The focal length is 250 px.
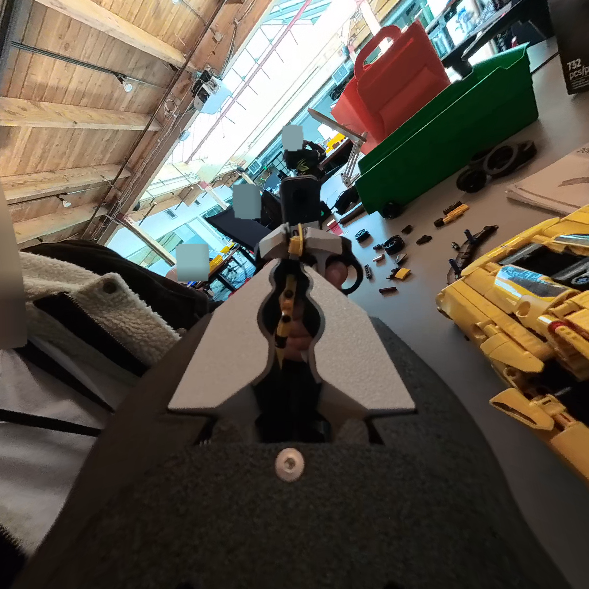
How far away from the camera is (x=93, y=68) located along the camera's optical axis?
3.06 meters

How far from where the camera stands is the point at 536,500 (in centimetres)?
12.4

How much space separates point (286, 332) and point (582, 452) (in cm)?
13.3

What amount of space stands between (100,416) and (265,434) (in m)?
0.18

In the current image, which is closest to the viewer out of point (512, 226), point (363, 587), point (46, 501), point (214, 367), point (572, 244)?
point (363, 587)

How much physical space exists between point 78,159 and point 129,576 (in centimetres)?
571.4

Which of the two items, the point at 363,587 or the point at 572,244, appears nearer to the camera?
the point at 363,587

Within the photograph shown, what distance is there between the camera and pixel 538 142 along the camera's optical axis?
340 mm

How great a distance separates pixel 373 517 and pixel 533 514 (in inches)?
5.81

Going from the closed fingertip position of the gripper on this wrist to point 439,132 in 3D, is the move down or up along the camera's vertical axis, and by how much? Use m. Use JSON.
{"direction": "up", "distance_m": 0.254}

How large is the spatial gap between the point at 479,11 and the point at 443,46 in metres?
0.53

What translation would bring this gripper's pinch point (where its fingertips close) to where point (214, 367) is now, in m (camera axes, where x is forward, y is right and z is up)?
(-0.077, -0.023, -0.037)

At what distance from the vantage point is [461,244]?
0.30m

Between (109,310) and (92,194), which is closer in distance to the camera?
(109,310)

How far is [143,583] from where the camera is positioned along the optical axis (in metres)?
0.04

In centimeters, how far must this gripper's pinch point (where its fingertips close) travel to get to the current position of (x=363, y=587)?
13.0

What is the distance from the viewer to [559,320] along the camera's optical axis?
112mm

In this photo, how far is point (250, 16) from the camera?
12.349 feet

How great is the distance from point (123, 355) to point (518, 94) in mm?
656

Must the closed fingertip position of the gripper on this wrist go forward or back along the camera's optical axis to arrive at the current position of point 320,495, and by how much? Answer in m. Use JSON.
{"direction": "back", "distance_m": 0.107}

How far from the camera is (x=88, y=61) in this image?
299.1 cm

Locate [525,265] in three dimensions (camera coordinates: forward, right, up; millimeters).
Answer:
(166, 155, 19)

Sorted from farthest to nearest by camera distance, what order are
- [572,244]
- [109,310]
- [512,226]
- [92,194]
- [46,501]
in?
1. [92,194]
2. [109,310]
3. [512,226]
4. [46,501]
5. [572,244]

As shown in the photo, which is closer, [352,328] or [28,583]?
[28,583]

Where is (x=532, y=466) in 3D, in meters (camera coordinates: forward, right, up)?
(0.133, 0.128, -0.092)

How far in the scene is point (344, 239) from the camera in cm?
20.3

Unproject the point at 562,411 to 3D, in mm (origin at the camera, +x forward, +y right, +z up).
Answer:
(109, 119, -52)
